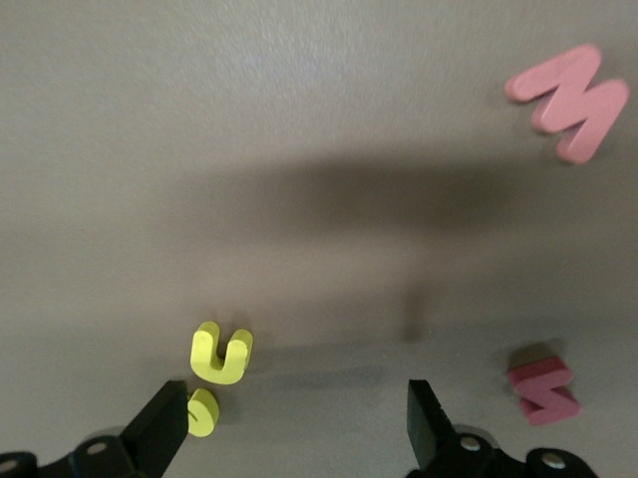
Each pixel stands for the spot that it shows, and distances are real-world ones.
- How far do you reckon pixel 71,340 is from pixel 527,28?
- 21.4 cm
- Of pixel 111,227 and pixel 516,58, which is a longer way from the camera?
- pixel 111,227
- what is distance of pixel 527,28 to the camera
- 12.0 cm
- Length of the straight line joining pixel 308,357 and pixel 516,58?
- 13.4 cm
- Estimate how far from the lens pixel 308,357 is.
- 16.3 cm
